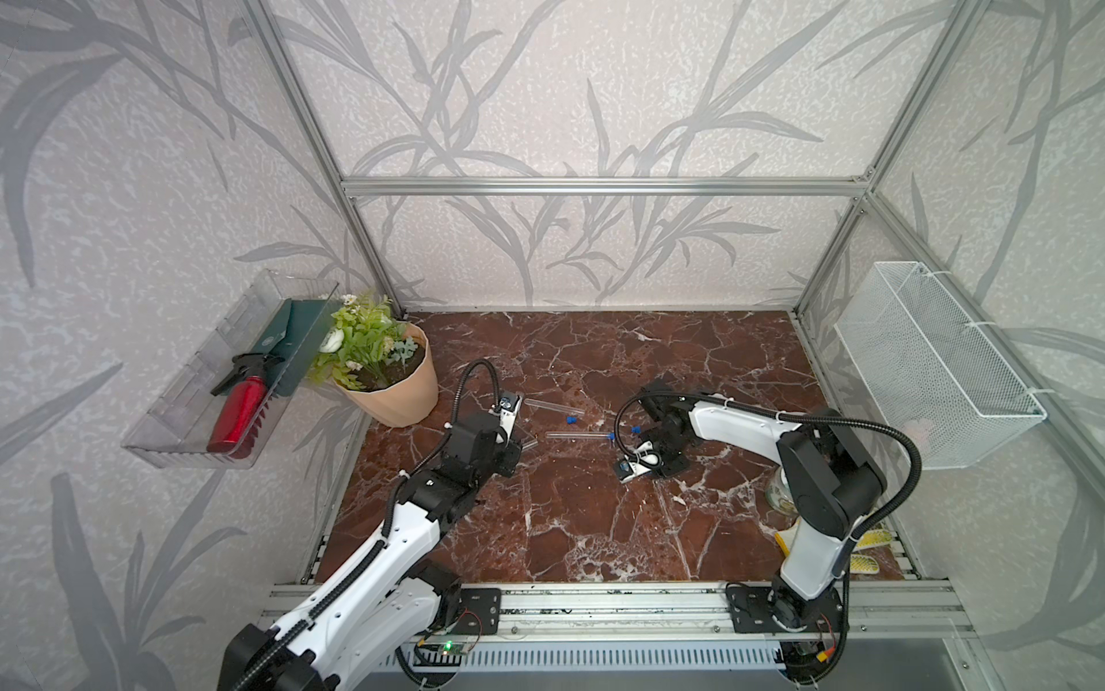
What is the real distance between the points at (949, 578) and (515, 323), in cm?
108.0
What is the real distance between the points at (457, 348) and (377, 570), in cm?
72.7
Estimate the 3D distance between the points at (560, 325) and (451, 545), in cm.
61.3
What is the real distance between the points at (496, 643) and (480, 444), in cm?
38.6
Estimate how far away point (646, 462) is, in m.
0.796
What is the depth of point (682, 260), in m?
1.153
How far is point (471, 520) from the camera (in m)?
0.854
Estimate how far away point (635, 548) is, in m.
0.821
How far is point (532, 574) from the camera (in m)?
0.792
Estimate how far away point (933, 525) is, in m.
0.817
